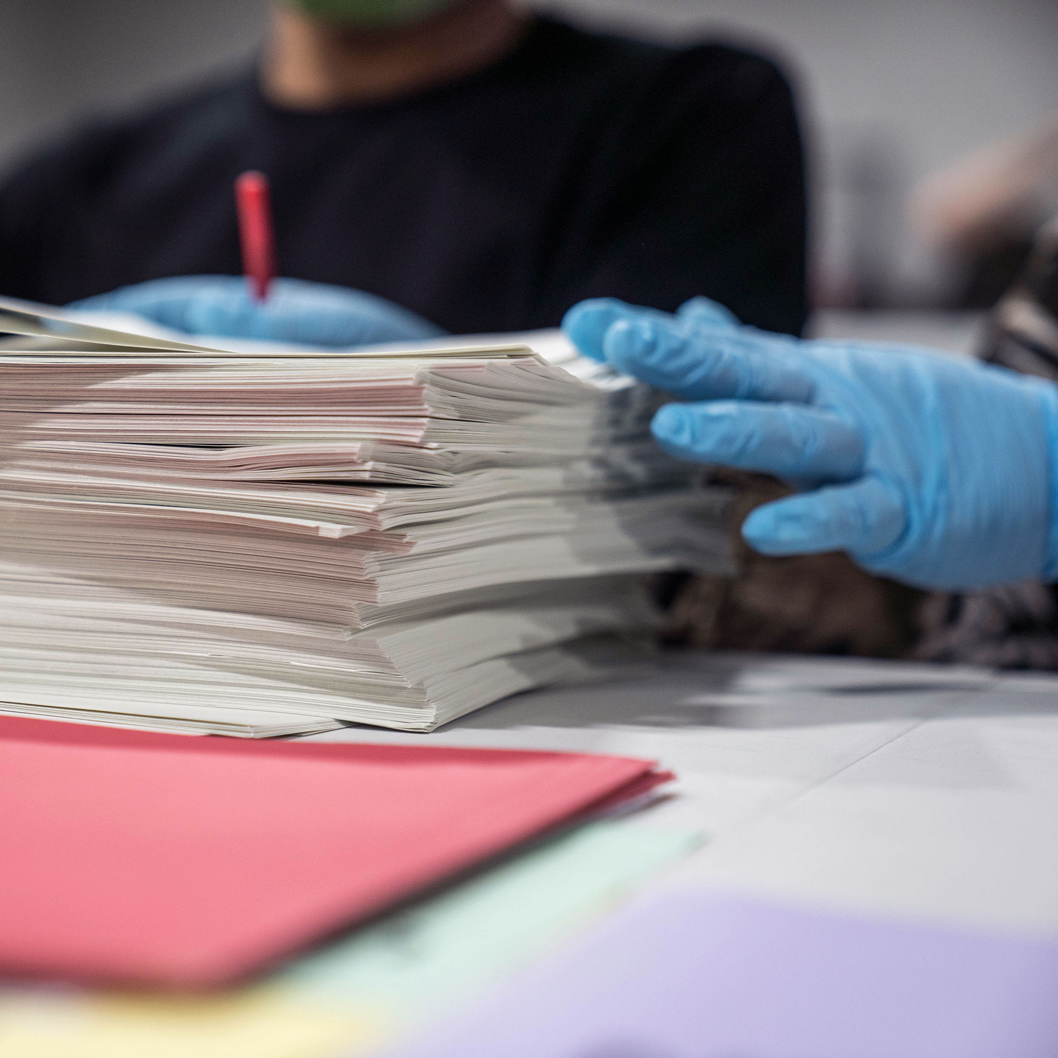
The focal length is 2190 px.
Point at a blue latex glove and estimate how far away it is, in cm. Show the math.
Position in the image: (268, 318)
Endpoints: (71, 305), (443, 334)
Apparent span = sqrt((443 - 71)^2 + (334 - 305)^2) = 373 px
Physical span: about 19.2 cm
Distance from the camera = focal length * physical span / apparent span = 2190 * 19.2 / 373 = 112.7 cm
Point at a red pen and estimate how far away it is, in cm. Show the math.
Position in the image: (255, 232)
Endpoints: (251, 170), (262, 300)
Apparent span = sqrt((262 - 251)^2 + (300 - 170)^2) = 130 px
Physical span: about 6.0 cm
Distance from the camera = focal length * physical span / apparent span = 2190 * 6.0 / 130 = 101.1 cm
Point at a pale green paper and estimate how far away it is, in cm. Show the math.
Position in the image: (487, 922)
Endpoints: (290, 992), (693, 833)
Apparent span = sqrt((693 - 290)^2 + (992 - 833)^2) = 433 px
Physical span: about 12.4 cm
Distance from the camera = focal length * physical span / apparent span = 2190 * 12.4 / 433 = 62.7 cm
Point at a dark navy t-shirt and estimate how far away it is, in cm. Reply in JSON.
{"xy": [436, 188], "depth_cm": 138.1}
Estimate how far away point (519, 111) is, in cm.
136.8
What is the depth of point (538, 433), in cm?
82.7
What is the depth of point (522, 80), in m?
1.383
